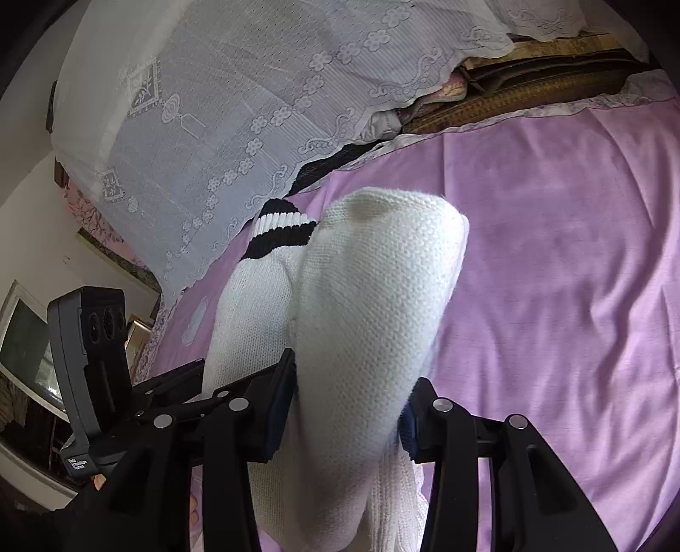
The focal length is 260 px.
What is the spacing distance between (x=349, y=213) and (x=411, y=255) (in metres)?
0.04

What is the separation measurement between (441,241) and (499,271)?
16.9 centimetres

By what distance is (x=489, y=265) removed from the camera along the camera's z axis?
8.83 inches

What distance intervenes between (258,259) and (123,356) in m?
0.14

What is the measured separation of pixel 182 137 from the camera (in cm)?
52.3

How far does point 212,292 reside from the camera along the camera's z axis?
621 mm

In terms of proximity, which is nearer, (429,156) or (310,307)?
(310,307)

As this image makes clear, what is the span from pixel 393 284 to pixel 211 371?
0.425ft

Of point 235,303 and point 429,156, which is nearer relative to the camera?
point 235,303

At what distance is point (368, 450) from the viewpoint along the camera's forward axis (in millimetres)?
82

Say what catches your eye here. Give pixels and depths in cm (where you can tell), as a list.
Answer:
- sheet [574,255]
- striped cuff [281,229]: 18.6 cm

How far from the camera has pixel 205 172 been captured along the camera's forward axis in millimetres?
607

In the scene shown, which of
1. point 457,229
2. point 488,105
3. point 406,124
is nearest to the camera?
point 457,229

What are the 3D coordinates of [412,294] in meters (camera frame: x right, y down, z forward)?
(0.023, 0.002, 0.084)

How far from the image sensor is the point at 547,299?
0.17 meters

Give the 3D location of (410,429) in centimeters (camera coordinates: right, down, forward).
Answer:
(2.3, 4.8, 7.7)

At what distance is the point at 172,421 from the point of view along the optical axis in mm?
64

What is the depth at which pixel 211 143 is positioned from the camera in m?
0.54
